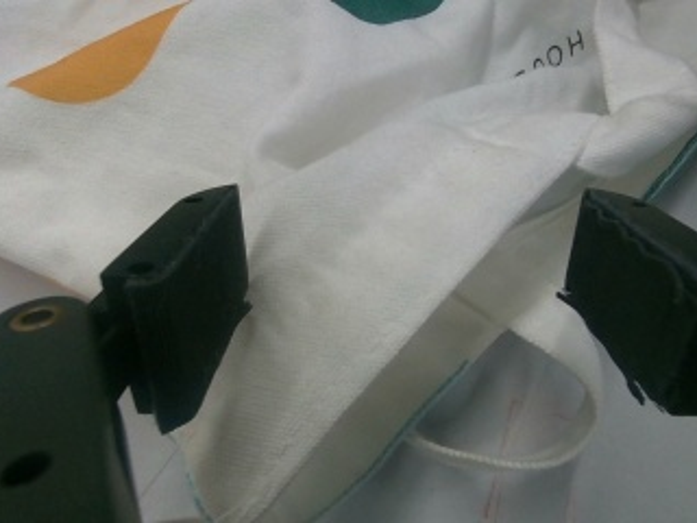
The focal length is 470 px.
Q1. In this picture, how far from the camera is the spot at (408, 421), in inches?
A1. around 5.6 inches

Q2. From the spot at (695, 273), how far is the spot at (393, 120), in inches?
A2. around 4.0 inches

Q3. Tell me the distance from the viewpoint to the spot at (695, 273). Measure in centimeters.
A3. around 7.0 centimeters

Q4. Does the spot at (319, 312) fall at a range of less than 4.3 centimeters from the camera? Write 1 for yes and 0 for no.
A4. 0

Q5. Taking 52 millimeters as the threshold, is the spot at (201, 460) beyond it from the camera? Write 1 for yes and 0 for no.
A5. 1

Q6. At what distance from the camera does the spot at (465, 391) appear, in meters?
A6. around 0.159 meters

